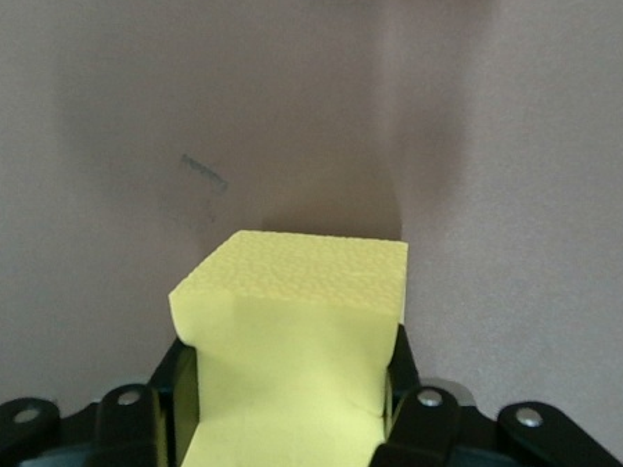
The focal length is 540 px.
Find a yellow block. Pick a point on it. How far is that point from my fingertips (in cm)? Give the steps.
Where the fingertips would meet: at (293, 371), depth ≈ 16.4 cm
Yellow block: at (287, 315), depth ≈ 12.8 cm
Forward = object depth - fingertip depth = 12.8 - 16.4 = -3.6 cm
Right of the fingertips ≈ 0.1 cm
Down from the fingertips ≈ -2.7 cm
Total distance = sqrt(forward^2 + right^2 + down^2) = sqrt((-3.6)^2 + 0.1^2 + (-2.7)^2) = 4.5 cm
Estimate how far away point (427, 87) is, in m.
0.182
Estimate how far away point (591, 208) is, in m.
0.182
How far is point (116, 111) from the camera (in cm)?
19.7
